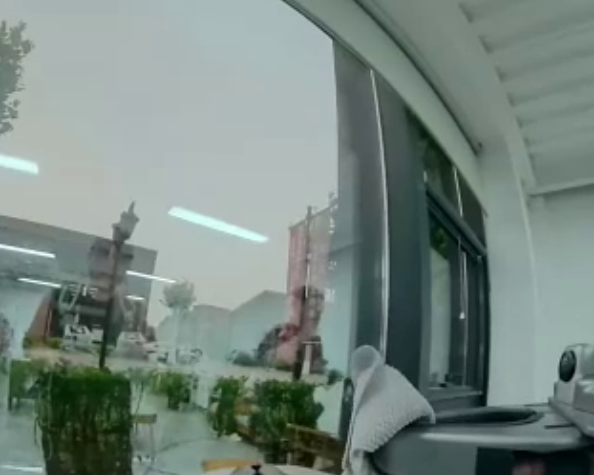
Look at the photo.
> Depth reading at the point at (367,317) (cm)? Use a full sentence.
In this image, the depth of the point at (367,317) is roughly 94.9 cm.
> Depth reading at the point at (354,94) (cm)? Use a full sentence.
In this image, the depth of the point at (354,94) is roughly 137.5 cm.
> Depth reading at the point at (417,220) (cm)? Use a full sentence.
In this image, the depth of the point at (417,220) is roughly 97.6 cm.
> Depth reading at the point at (444,109) (cm)? Use a full sentence.
In this image, the depth of the point at (444,109) is roughly 155.0 cm.
